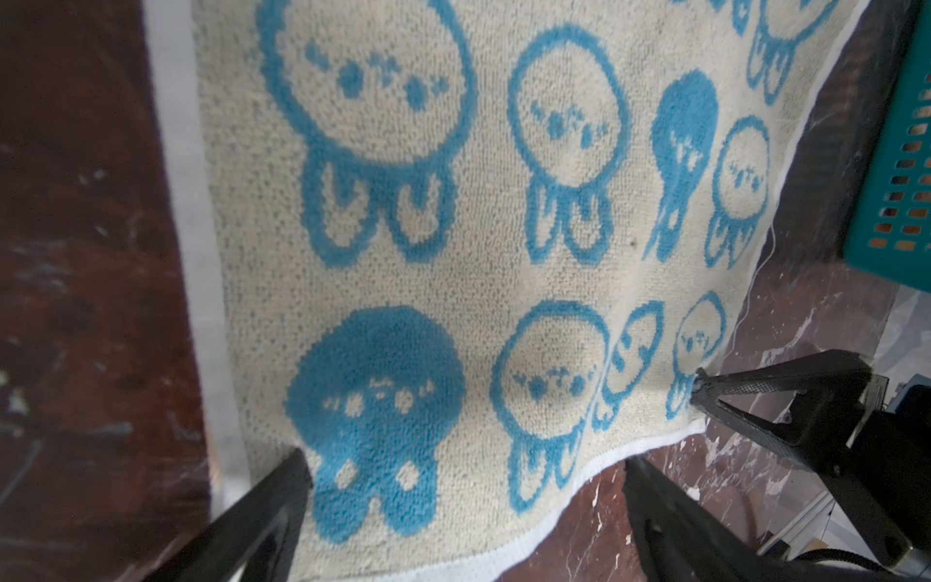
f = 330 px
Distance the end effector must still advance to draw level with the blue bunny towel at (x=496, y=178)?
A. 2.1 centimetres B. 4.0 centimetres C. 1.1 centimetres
B. 4.0 centimetres
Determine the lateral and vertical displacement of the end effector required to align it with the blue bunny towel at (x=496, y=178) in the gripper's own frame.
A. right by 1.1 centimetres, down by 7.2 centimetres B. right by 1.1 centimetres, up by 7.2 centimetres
B. right by 1.1 centimetres, up by 7.2 centimetres
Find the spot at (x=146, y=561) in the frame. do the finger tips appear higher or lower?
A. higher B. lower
A. higher
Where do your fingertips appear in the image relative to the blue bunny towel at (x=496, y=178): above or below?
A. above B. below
B. below
